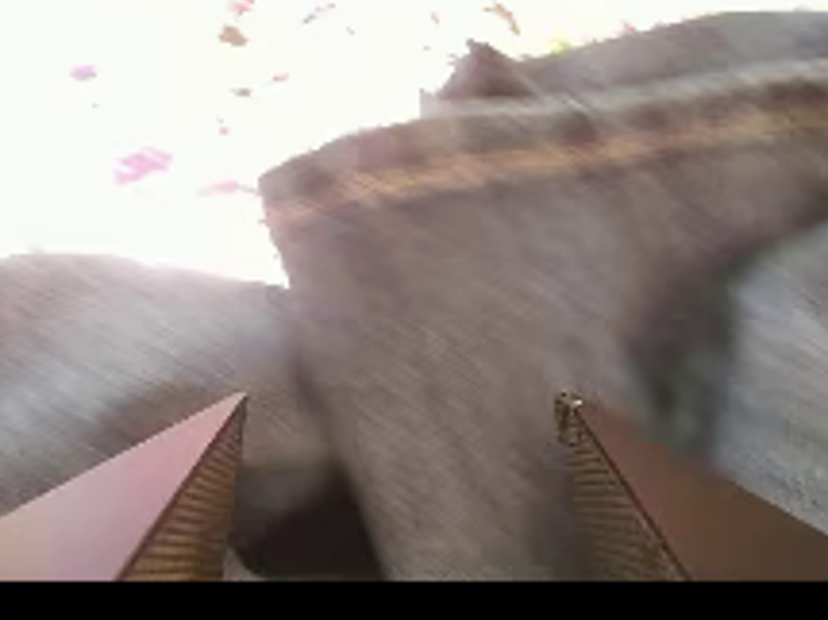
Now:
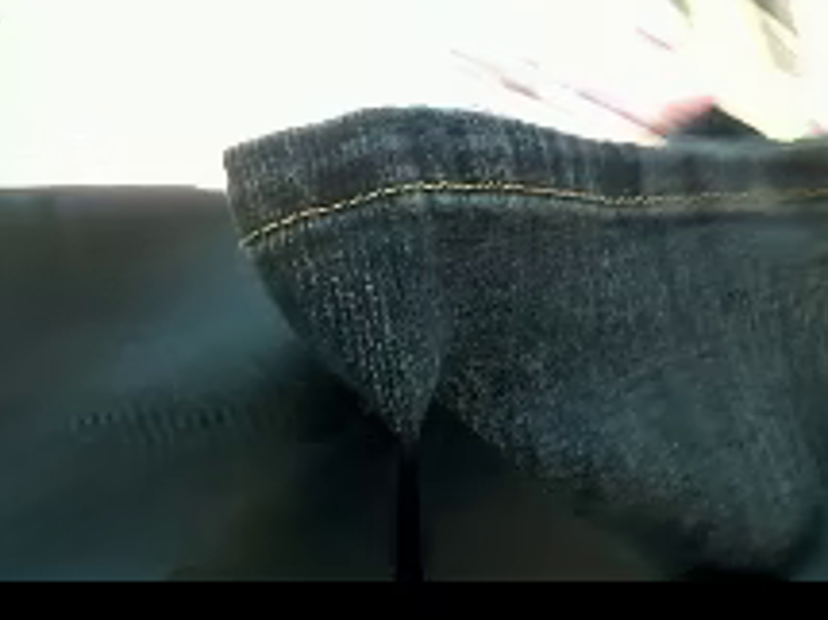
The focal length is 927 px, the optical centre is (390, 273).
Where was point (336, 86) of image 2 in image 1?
out of view
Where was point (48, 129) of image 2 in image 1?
out of view
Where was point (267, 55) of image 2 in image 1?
out of view
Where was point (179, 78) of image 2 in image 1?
out of view
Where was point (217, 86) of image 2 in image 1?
out of view
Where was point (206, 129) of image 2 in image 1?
out of view
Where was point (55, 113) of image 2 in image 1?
out of view
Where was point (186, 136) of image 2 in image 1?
out of view
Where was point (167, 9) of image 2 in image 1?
out of view
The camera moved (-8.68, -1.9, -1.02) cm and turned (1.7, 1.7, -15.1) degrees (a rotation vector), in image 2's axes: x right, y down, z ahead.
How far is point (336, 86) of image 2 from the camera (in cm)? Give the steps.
Same point in image 1: out of view, so can't triangulate
Depth: about 25.6 cm
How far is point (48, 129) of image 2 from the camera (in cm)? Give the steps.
Same point in image 1: out of view, so can't triangulate
Depth: about 23.3 cm
